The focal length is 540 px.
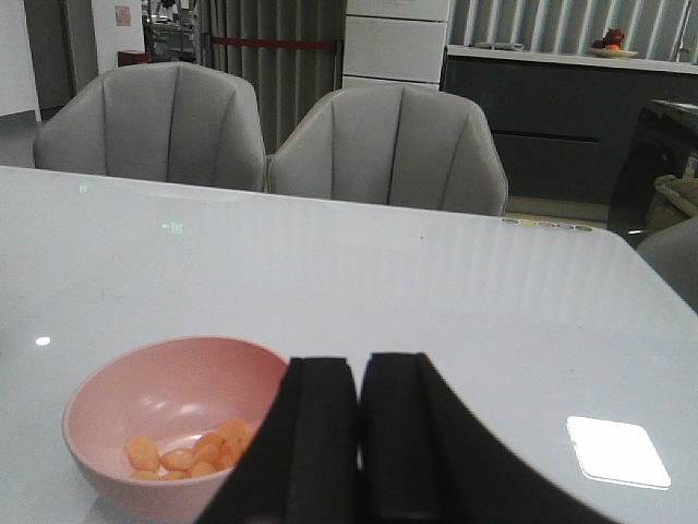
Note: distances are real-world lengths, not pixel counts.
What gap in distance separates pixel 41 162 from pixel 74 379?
2.779 ft

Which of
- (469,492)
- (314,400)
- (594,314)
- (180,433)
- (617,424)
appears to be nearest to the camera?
(469,492)

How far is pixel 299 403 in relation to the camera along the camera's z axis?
9.5 cm

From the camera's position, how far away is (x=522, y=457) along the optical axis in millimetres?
382

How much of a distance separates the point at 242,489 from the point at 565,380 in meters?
0.458

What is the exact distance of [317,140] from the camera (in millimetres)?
1145

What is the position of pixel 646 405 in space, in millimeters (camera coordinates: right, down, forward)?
(250, 129, 451)

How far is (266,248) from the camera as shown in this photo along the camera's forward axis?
2.297ft

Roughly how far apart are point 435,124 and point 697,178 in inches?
37.29

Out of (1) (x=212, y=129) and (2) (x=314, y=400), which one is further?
(1) (x=212, y=129)

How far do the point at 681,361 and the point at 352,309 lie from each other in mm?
319

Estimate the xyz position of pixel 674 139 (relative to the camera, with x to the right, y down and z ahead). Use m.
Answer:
(1.087, -0.365, 1.792)

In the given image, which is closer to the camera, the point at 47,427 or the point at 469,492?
the point at 469,492

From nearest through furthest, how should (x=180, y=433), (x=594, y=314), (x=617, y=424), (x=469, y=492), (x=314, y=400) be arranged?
(x=469, y=492) → (x=314, y=400) → (x=180, y=433) → (x=617, y=424) → (x=594, y=314)

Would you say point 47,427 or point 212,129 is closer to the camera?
point 47,427

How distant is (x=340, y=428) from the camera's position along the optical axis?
8.8 cm

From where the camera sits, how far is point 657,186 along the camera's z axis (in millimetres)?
1612

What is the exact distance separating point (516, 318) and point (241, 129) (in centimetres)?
76.3

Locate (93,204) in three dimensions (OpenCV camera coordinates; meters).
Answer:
(-0.375, -0.067, 0.804)

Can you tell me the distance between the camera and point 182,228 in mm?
741

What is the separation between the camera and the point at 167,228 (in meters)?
0.737

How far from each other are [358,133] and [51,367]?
85.3cm

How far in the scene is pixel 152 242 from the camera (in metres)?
0.689
